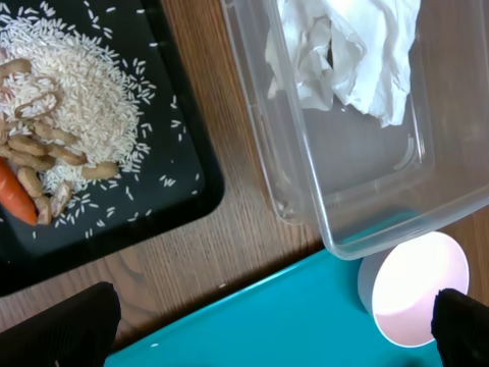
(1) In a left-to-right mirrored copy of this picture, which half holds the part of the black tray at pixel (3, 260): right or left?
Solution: right
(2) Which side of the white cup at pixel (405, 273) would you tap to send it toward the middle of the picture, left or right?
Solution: right
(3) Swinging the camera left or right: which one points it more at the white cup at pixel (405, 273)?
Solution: right
